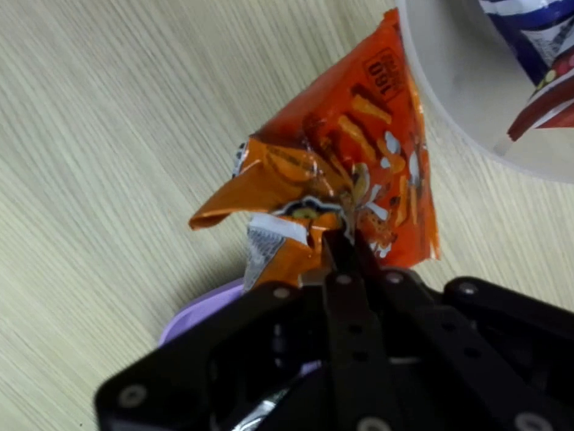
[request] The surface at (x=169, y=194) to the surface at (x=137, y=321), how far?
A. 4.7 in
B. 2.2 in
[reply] A.
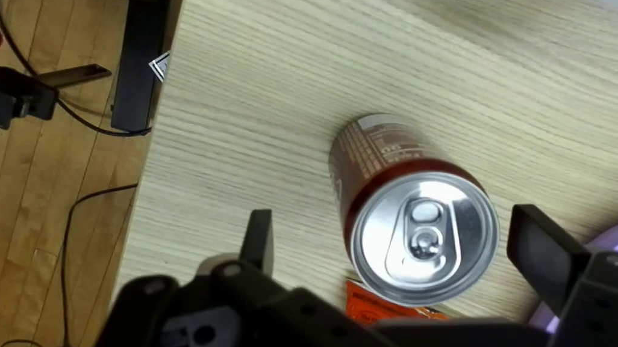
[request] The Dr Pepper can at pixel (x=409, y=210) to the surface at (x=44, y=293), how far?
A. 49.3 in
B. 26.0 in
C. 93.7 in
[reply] A.
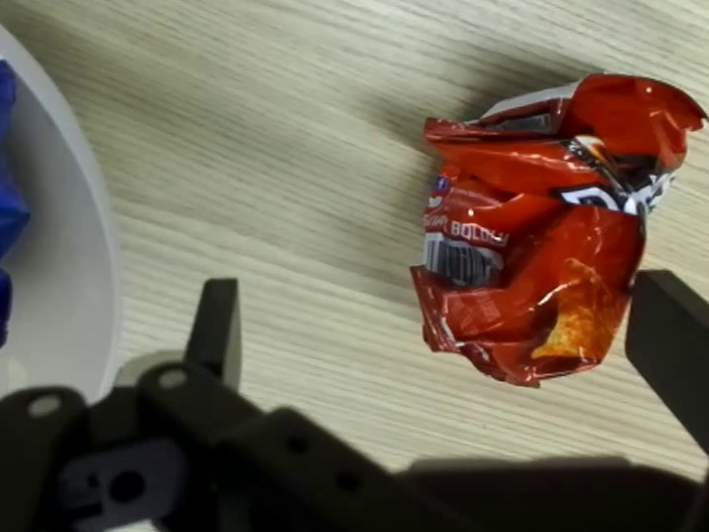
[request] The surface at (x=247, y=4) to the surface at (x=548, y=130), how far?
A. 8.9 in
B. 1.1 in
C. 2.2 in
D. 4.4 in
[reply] D.
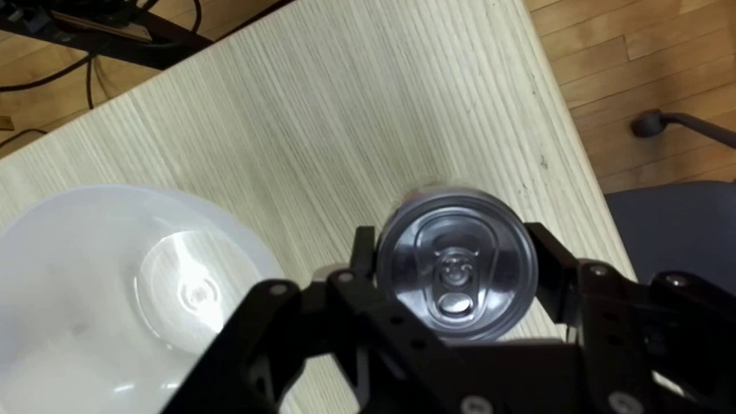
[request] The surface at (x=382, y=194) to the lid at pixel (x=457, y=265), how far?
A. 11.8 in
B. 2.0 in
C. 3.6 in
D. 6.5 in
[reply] D.
